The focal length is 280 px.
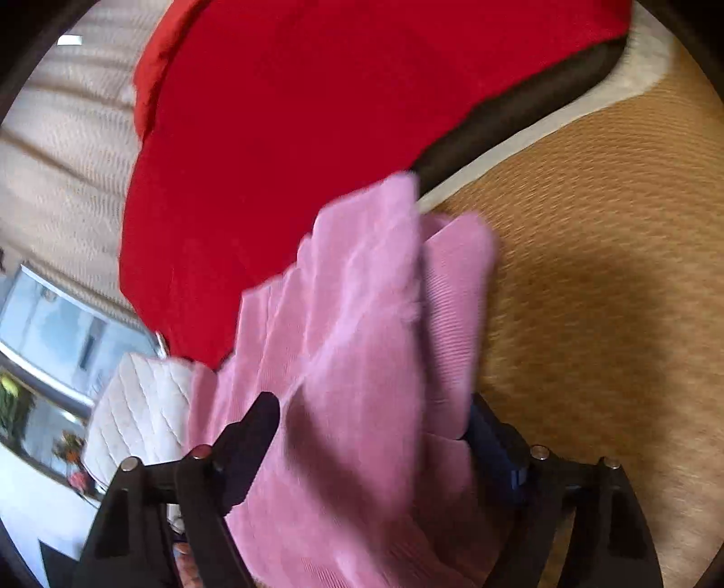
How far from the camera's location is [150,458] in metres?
0.422

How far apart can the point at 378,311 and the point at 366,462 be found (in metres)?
0.057

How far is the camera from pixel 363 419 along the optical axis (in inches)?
3.68

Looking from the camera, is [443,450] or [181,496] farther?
[443,450]

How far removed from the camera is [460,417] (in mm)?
92

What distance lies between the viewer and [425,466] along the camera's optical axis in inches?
3.38

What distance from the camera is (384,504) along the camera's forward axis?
0.247ft

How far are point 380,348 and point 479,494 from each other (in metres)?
0.065

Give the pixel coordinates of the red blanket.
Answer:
(294, 135)

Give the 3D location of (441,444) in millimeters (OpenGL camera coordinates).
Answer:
(26, -45, -87)

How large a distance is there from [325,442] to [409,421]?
0.118ft

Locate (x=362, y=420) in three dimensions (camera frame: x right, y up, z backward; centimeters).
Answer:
(-0.1, -3.7, -9.3)

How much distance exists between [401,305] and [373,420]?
4.4 centimetres

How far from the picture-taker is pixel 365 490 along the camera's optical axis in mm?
81

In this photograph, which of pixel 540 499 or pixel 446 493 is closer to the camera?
pixel 540 499

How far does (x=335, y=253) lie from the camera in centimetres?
15.0

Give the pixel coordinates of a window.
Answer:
(54,326)

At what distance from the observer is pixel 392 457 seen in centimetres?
8.2

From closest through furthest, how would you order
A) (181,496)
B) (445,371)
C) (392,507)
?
(181,496) < (392,507) < (445,371)
